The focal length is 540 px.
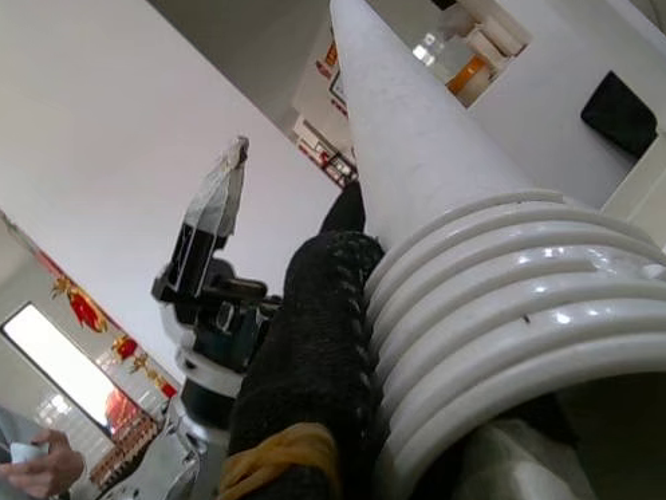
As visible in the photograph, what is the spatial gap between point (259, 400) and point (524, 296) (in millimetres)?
34

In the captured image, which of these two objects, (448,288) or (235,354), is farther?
(235,354)

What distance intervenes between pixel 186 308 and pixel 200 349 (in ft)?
0.079

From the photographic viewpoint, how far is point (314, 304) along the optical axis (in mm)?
68

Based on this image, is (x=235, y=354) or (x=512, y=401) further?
(x=235, y=354)

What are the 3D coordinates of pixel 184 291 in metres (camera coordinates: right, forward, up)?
(-0.076, 0.278, -0.021)

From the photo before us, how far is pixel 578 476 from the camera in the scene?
6.3 centimetres

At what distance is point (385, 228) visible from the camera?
93 mm

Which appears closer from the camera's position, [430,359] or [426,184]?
[430,359]

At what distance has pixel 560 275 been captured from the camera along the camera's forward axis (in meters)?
0.066

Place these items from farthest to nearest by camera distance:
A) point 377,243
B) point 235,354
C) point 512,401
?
1. point 235,354
2. point 377,243
3. point 512,401

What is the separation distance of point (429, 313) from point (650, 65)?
49.7 centimetres

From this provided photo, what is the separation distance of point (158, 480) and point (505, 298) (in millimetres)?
295

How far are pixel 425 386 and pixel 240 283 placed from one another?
0.808 ft

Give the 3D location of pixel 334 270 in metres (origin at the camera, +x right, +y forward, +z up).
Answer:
(0.000, 0.074, -0.003)

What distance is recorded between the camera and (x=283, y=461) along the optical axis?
0.064 meters

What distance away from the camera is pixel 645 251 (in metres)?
0.072

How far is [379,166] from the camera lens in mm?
105

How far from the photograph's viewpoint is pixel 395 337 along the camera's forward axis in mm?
66

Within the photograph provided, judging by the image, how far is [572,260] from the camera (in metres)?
0.067

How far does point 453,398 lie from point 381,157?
2.28 inches

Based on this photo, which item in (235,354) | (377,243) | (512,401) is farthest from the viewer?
(235,354)

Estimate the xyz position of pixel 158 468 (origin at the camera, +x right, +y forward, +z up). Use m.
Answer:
(-0.099, 0.311, -0.124)
